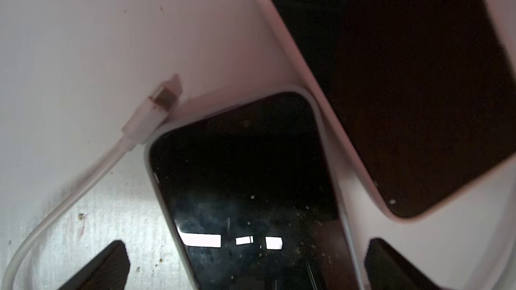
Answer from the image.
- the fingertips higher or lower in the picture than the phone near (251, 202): lower
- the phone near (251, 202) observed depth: 11 centimeters
